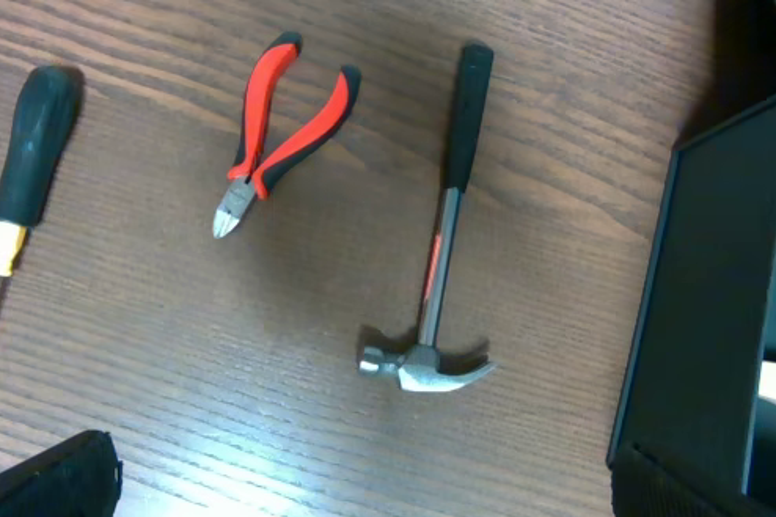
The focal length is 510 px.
Query: How much lateral travel brings the tool tip in line with the hammer at (412, 366)? No need to be exact.
Result: 22 mm right, more or less.
Query: How much lateral travel brings the tool tip in line with the screwdriver at (47, 101)? No need to be exact.
Result: 148 mm left, more or less.
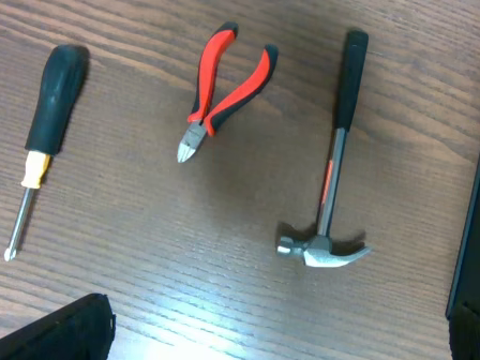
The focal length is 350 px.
Query: How much lateral travel brings the tool tip in line with the screwdriver at (64, 70)? No need to be exact.
Result: 148 mm left, more or less.
Query: How much lateral travel brings the tool tip in line with the hammer at (313, 251)? No need to be exact.
Result: 22 mm right, more or less.
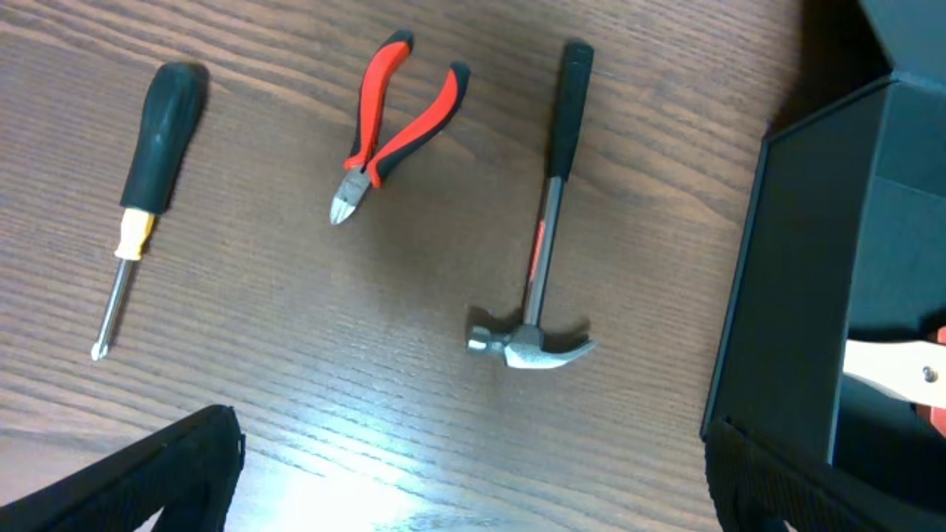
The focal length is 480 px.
Query: How much lateral travel brings the tool tip in line with the screwdriver at (175, 98)? No need to be exact.
Result: 148 mm left, more or less.
Query: How much lateral travel brings the tool tip in line with the hammer at (518, 346)? No need to be exact.
Result: 22 mm right, more or less.
